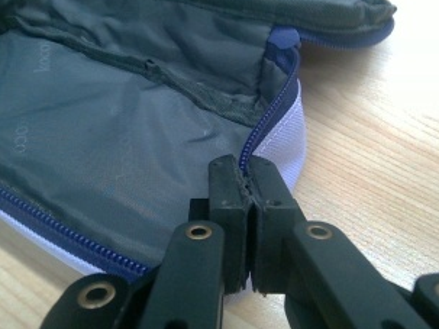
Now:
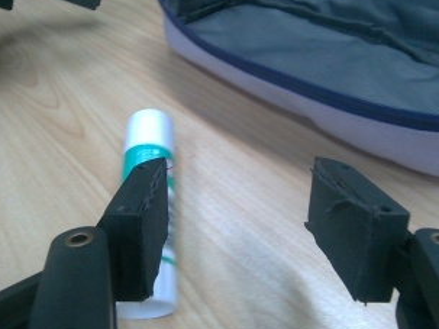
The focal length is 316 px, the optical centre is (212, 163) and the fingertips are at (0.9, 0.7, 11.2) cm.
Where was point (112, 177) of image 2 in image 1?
out of view
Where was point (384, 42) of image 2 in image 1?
[164, 82]
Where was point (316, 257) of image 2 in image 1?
out of view
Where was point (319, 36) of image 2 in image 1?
[90, 80]
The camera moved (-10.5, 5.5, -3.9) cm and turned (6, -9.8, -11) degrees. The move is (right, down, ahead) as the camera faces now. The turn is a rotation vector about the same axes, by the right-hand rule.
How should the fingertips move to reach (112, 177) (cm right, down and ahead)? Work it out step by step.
Match in image 1: out of view, so can't triangulate
Estimated depth ≈ 17.1 cm
Right of the camera = (x - centre x) * depth / focal length = (112 - 212) * 17.1 / 316 = -5.4 cm
Down from the camera = (y - centre y) * depth / focal length = (177 - 163) * 17.1 / 316 = 0.8 cm
From the fingertips = (right, down, depth) - fingertips = (-5.4, 0.8, 17.1) - (0.9, 0.7, 11.2) = (-6.3, 0.1, 5.9) cm
Would the fingertips close on that exact spot? no
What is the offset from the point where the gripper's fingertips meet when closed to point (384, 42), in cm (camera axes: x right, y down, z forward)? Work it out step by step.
Match in image 1: (164, 82)
Lens distortion: small
With the camera's turn undone = (164, 82) rotated by (-6, 9.8, 11) degrees = (231, 115)
Disparity in x = 231 - 384 = -153 px
Pixels from centre = 231 - 212 = 19 px
Depth = (focal length * move right - pixels from centre * move ahead) / disparity = (316 * (-10.5) - 19 * (-3.9)) / (-153) = (-3318 - (-74.1)) / (-153) = -3243.9 / (-153) = 21.2 cm
Right of the camera ≈ 11.7 cm
Down from the camera ≈ -8.2 cm
From the fingertips = (right, down, depth) - fingertips = (11.7, -8.2, 21.2) - (0.9, 0.7, 11.2) = (10.8, -8.9, 10.0) cm
Would the fingertips close on that exact spot? no
